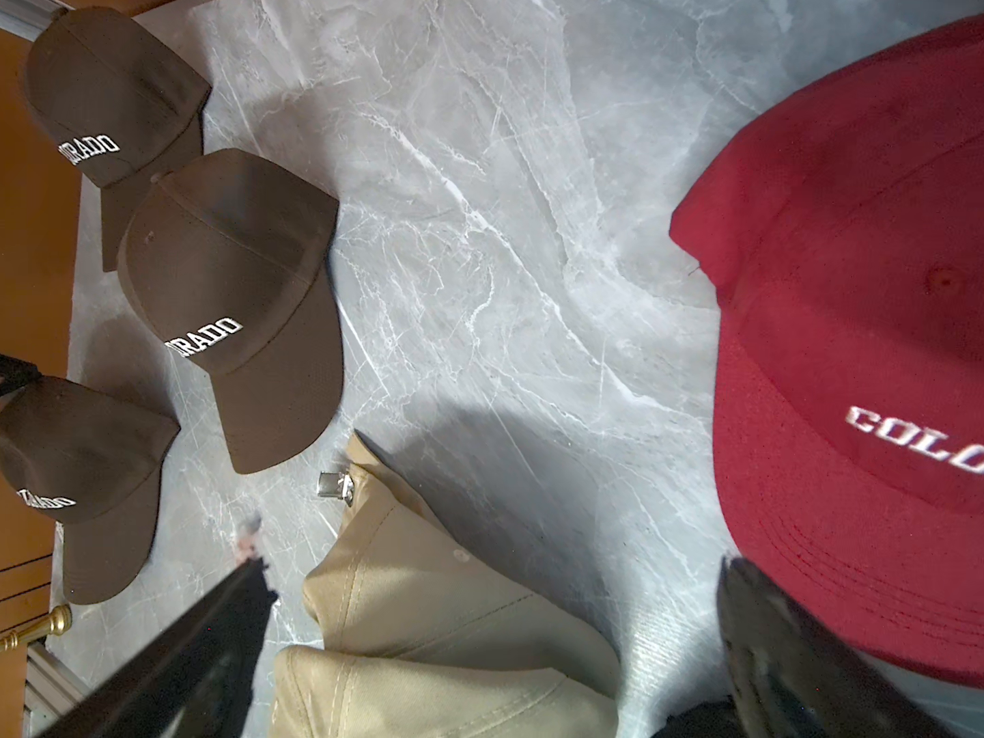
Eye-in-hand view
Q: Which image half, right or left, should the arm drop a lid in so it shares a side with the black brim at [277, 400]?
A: left
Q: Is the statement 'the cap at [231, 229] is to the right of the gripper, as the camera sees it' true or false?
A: false
